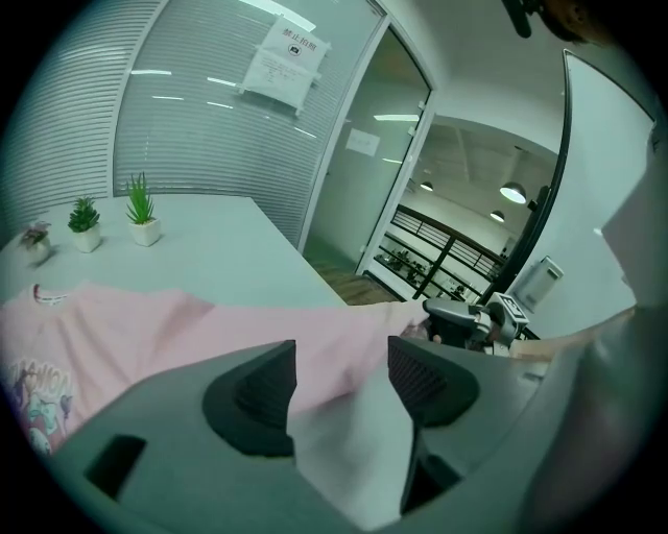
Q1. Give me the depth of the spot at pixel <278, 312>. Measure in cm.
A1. 20.3 cm

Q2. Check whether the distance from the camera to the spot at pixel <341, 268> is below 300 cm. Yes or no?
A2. yes

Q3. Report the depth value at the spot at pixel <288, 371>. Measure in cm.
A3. 7.5 cm

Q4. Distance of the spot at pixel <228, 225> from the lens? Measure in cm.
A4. 36.6 cm

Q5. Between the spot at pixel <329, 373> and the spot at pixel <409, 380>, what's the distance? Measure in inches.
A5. 4.6 in

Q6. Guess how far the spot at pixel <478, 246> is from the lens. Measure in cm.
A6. 126.1 cm

